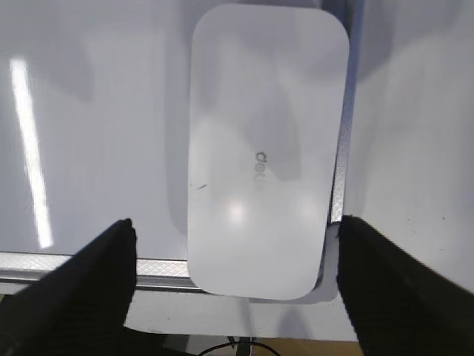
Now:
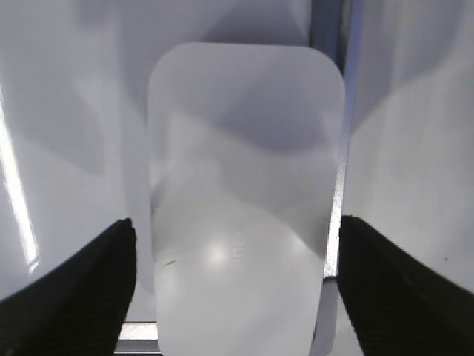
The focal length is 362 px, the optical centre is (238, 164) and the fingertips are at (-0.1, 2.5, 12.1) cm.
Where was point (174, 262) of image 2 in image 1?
[205, 186]
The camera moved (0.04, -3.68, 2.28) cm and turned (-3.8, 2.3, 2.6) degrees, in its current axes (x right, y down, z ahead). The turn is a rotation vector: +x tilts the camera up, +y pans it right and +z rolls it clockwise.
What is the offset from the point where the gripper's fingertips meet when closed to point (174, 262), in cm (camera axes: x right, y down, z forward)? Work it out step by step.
In image 1: (205, 186)
Lens distortion: small
With the camera's turn undone = (205, 186) rotated by (3.8, -2.3, -2.6) degrees = (191, 164)
Disparity in y = 164 − 262 = -98 px
Pixels from centre = 164 − 164 = 0 px
Depth = (focal length × move down − pixels from centre × move ahead) ÷ disparity = (362 × (-3.68) − 0 × 2.28) ÷ (-98) = (-1332.16 − 0) ÷ (-98) = -1332.16 ÷ (-98) = 13.6 cm
Right of the camera = (x − centre x) × depth ÷ focal length = (174 − 238) × 13.6 ÷ 362 = -2.4 cm
Down from the camera = (y − centre y) × depth ÷ focal length = (262 − 164) × 13.6 ÷ 362 = 3.7 cm
From the fingertips = (right, down, depth) − fingertips = (-2.4, 3.7, 13.6) − (-0.1, 2.5, 12.1) = (-2.3, 1.2, 1.5) cm
If I closed now, would that point be between the fingertips? maybe
